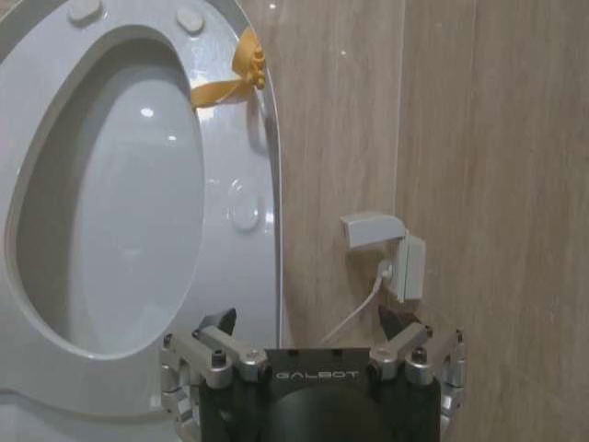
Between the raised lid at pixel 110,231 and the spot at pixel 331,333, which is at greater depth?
The spot at pixel 331,333 is further.

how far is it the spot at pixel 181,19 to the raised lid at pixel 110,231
Around 215 millimeters, point to point.

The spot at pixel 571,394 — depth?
278 millimeters, roughly.

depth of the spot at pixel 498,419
359 millimeters from the camera.

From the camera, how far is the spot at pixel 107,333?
Somewhere near 361 millimeters.

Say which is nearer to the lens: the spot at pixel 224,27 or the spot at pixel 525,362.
The spot at pixel 525,362, it seems.

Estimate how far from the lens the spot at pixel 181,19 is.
I'd say 361 millimeters.

